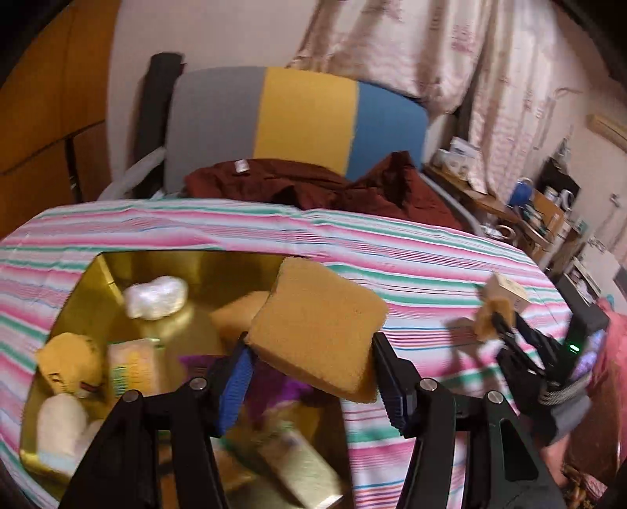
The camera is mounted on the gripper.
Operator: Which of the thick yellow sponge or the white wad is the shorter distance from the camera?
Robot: the thick yellow sponge
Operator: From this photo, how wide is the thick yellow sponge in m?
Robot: about 0.054 m
